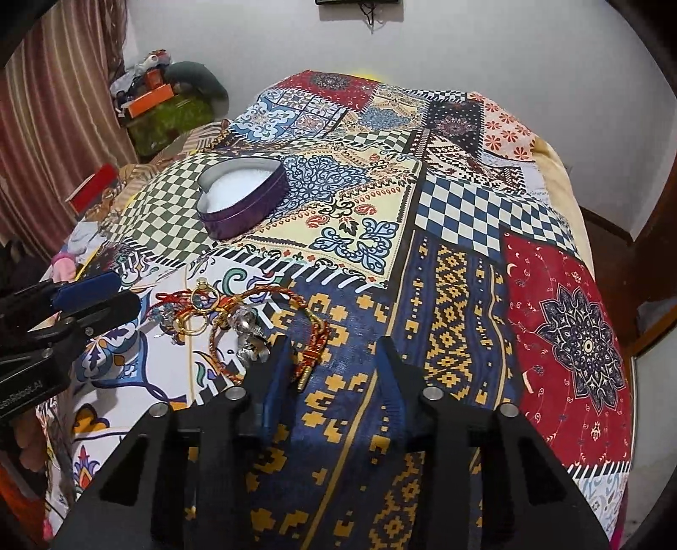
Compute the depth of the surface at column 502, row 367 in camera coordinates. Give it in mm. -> About 114 mm.
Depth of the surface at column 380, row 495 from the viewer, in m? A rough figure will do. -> The surface at column 380, row 495 sits about 0.07 m away.
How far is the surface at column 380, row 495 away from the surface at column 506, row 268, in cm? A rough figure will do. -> That's roughly 19 cm.
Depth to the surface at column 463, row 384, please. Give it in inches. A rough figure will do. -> It's roughly 4 in from the lens.
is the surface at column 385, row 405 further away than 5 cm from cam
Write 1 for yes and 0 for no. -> 1
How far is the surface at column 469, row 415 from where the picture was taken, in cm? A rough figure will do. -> 6 cm or so.
